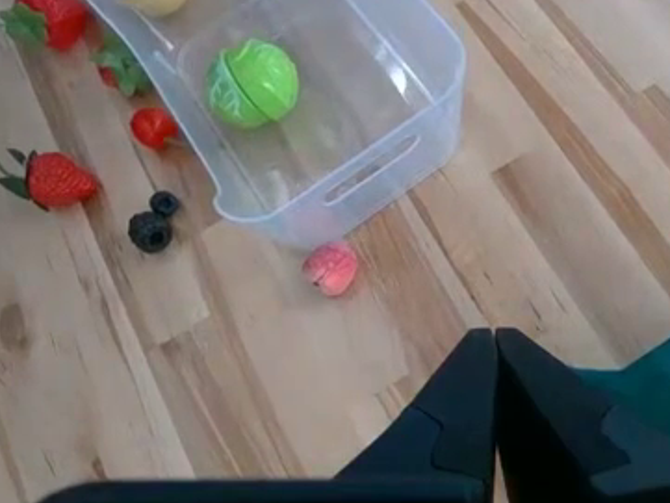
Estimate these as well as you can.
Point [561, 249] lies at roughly 12.8 in from the camera.
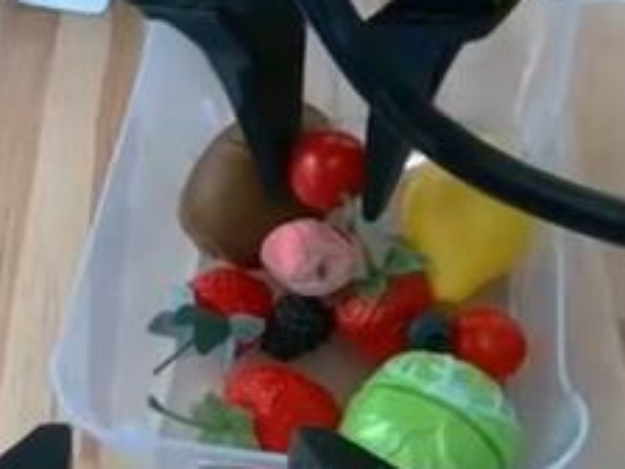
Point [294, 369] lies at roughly 11.7 in from the camera.
